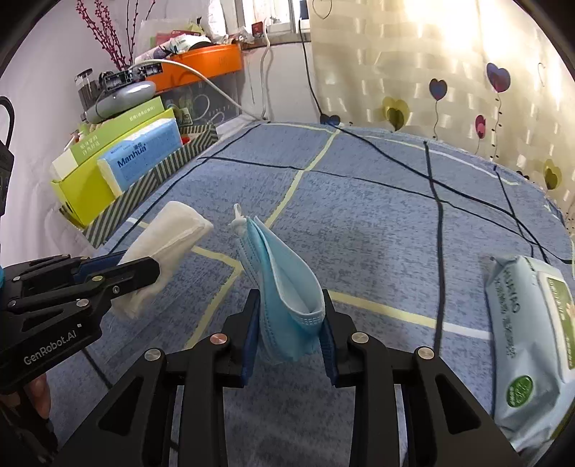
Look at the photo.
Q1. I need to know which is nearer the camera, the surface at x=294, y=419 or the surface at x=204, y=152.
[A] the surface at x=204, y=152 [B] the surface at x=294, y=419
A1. [B]

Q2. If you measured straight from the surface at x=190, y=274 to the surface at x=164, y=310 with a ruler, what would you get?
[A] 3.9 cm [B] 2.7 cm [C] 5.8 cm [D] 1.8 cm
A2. [A]

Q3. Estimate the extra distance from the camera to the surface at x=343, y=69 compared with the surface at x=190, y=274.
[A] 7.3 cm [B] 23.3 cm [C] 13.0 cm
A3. [C]

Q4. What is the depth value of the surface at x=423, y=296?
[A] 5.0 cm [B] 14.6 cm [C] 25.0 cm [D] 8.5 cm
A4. [B]

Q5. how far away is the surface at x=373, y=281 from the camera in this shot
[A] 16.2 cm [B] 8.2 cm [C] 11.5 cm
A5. [A]

